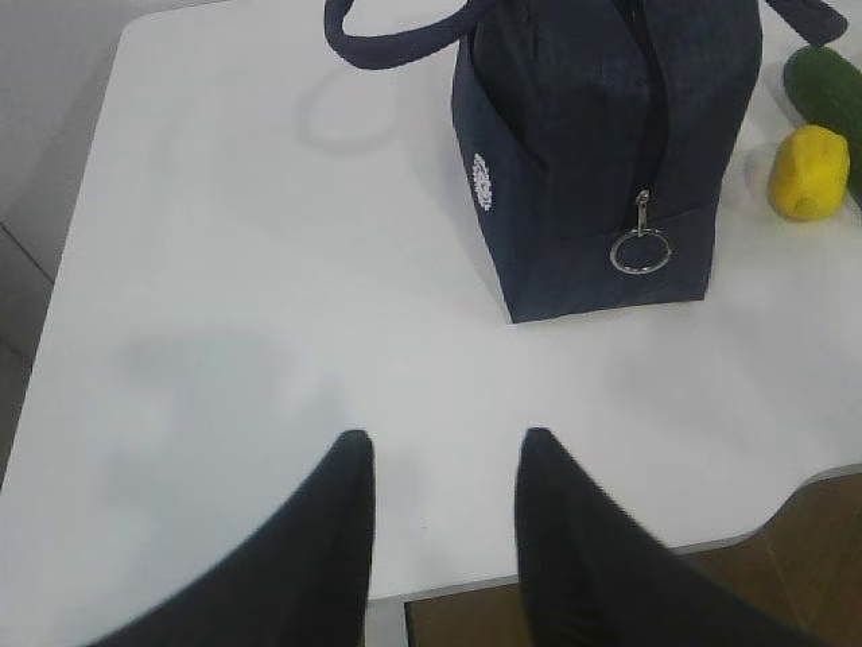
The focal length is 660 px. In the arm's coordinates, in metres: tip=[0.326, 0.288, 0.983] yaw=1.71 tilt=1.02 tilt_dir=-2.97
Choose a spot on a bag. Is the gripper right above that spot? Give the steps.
Bag: pixel (593, 121)
Where the gripper would land: below the image
Offset right in the image ≈ 0.068 m
Offset up in the image ≈ 0.220 m
Image right, in the arm's axes = (cos(yaw), sin(yaw)) = (cos(1.71), sin(1.71)) = (-0.139, 0.990)
Image up, in the arm's axes = (-sin(yaw), cos(yaw)) = (-0.990, -0.139)
Move = offset right · image right + offset up · image up = 0.068 · (-0.139, 0.990) + 0.220 · (-0.990, -0.139) = (-0.227, 0.037) m
New position = tip + move = (0.326, 0.288) + (-0.227, 0.037) = (0.099, 0.325) m
Length of the move = √((-0.227)² + 0.037²) = 0.230 m
Lined up (within 0.02 m)? 0.230 ≥ 0.02, so no
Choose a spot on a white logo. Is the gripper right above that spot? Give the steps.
White logo: pixel (481, 179)
Where the gripper would land: below the image
Offset right in the image ≈ 0.017 m
Offset up in the image ≈ 0.271 m
Image right, in the arm's axes = (cos(yaw), sin(yaw)) = (cos(1.71), sin(1.71)) = (-0.139, 0.990)
Image up, in the arm's axes = (-sin(yaw), cos(yaw)) = (-0.990, -0.139)
Move = offset right · image right + offset up · image up = 0.017 · (-0.139, 0.990) + 0.271 · (-0.990, -0.139) = (-0.271, -0.021) m
New position = tip + move = (0.326, 0.288) + (-0.271, -0.021) = (0.055, 0.267) m
Length of the move = √((-0.271)² + (-0.021)²) = 0.272 m
Lined up (within 0.02 m)? 0.272 ≥ 0.02, so no
